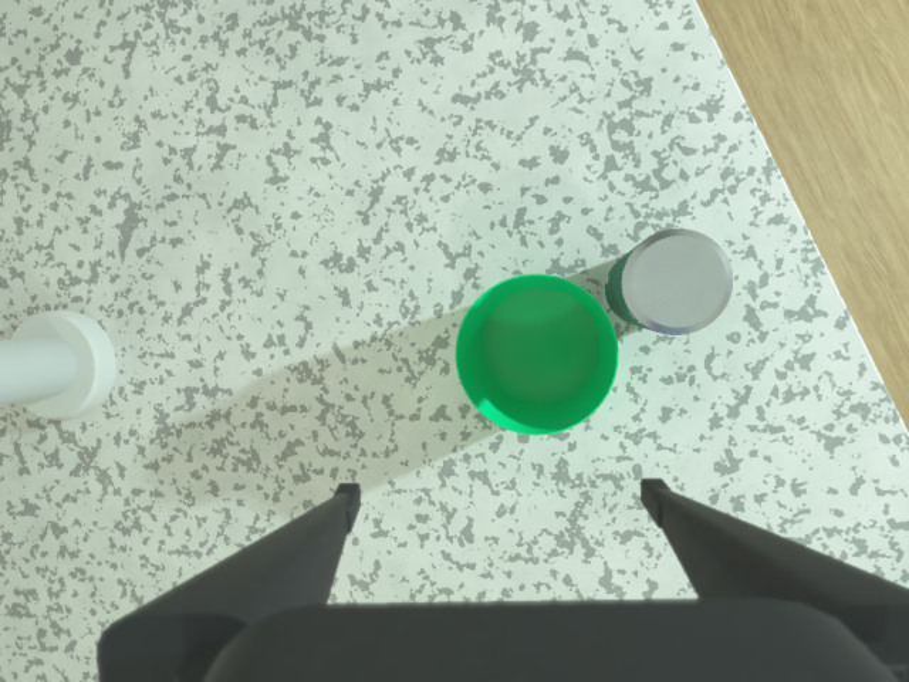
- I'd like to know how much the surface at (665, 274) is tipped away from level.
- 0°.
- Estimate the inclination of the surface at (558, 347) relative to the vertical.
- 90°.
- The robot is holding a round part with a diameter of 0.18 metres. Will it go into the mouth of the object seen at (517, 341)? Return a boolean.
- False
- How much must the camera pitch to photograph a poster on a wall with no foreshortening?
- 79°.
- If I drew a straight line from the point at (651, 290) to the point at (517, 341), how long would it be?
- 0.16 metres.
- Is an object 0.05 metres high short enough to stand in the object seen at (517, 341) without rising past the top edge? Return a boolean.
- True
